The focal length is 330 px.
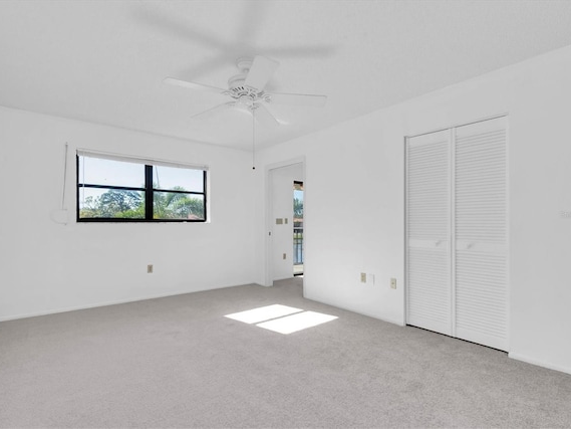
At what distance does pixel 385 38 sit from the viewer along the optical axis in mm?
2274

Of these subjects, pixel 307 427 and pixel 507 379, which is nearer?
pixel 307 427

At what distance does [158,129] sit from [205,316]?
2.52m

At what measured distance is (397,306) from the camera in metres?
3.49

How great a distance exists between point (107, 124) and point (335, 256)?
3.34 m

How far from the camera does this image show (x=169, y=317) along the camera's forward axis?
11.9 feet

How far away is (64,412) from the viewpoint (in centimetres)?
181

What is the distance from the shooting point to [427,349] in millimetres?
2805

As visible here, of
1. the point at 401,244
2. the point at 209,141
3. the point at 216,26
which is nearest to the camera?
the point at 216,26

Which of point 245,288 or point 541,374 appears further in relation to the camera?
point 245,288

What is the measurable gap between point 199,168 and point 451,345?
4.01 m

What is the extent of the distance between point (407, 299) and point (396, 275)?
26 centimetres

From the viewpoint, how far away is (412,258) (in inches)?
136

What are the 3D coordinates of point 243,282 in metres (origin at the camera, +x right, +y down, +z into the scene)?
(-0.72, 1.15, 5.55)

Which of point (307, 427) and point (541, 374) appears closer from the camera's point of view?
point (307, 427)

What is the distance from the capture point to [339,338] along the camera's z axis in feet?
9.94

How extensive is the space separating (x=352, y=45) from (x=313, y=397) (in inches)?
92.9

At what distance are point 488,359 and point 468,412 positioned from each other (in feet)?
2.95

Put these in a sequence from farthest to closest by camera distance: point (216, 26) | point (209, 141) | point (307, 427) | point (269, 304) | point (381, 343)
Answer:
point (209, 141)
point (269, 304)
point (381, 343)
point (216, 26)
point (307, 427)

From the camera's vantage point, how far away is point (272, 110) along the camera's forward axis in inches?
143

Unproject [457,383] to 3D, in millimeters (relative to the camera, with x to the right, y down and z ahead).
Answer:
(1137, 1119, 2221)

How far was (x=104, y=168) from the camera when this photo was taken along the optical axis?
4255mm

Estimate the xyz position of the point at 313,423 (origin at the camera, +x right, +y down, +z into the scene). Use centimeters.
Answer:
(15, 112, 176)
